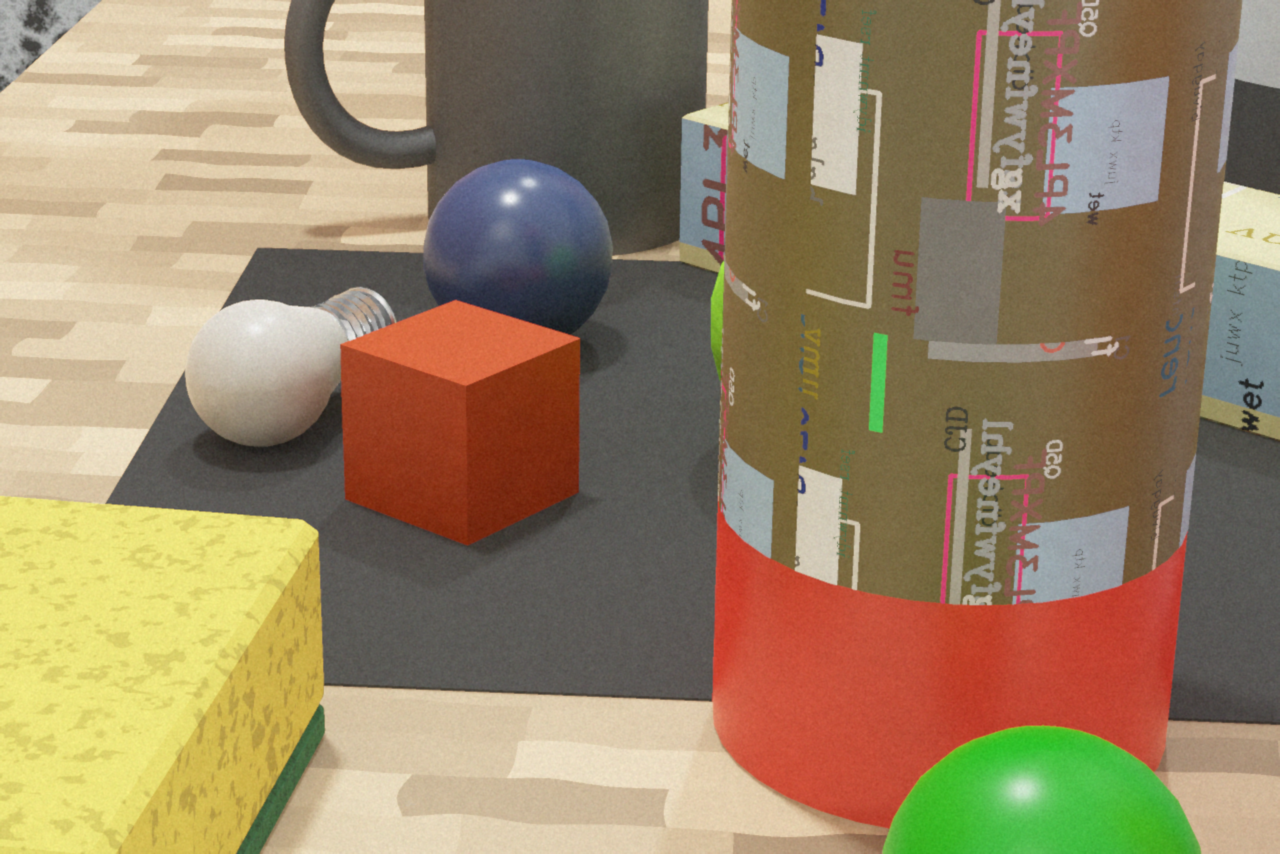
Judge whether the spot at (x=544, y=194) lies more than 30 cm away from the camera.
Yep
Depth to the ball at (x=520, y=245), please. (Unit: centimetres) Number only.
57.9
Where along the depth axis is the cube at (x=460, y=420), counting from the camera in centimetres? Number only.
50.1
